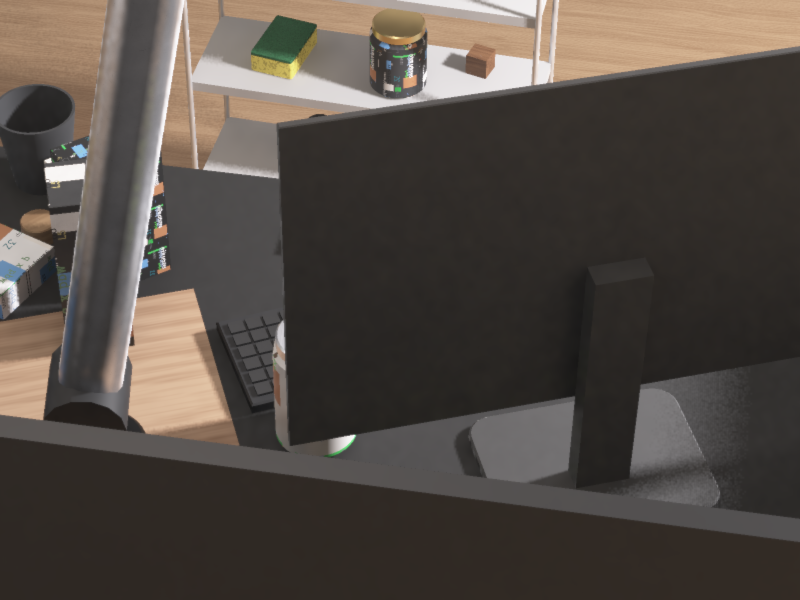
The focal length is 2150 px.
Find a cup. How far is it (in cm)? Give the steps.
Location: (34, 131)
Edges: (37, 84), (37, 194)
Size in the image = 194 - 84 = 110 px
Actual size ≈ 12.4 cm
Depth = focal length · actual size / size in the image = 2150 · 12.4 / 110 = 242.4 cm
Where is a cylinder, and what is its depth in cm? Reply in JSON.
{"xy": [37, 225], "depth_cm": 235.8}
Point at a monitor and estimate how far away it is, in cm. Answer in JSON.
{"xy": [545, 265], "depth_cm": 192.4}
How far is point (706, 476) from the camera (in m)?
2.12
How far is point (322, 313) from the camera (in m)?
1.90
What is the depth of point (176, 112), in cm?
390.7
